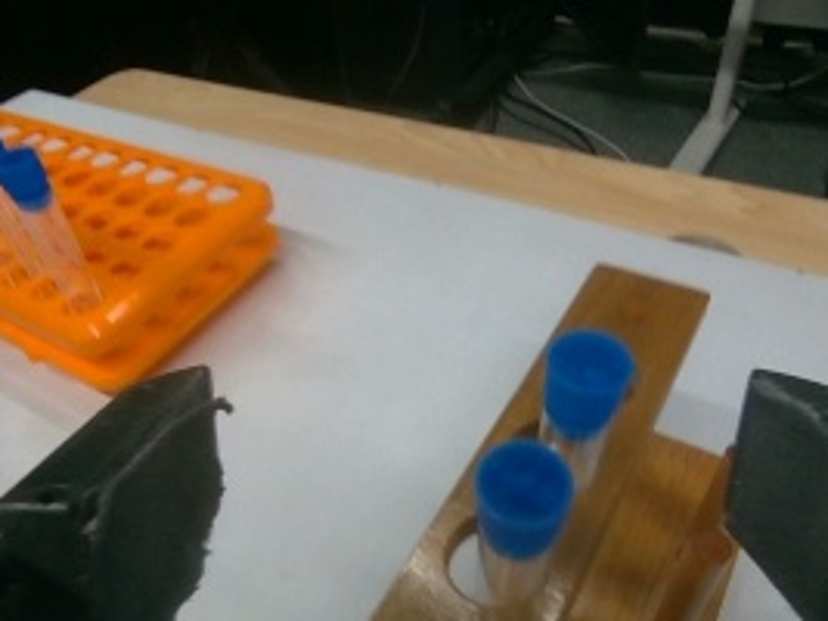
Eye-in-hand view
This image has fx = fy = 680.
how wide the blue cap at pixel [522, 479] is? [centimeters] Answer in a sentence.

The span of the blue cap at pixel [522, 479] from edge to edge is 1.5 centimeters.

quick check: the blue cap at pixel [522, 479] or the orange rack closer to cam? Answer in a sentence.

Between the blue cap at pixel [522, 479] and the orange rack, the lens is nearest to the blue cap.

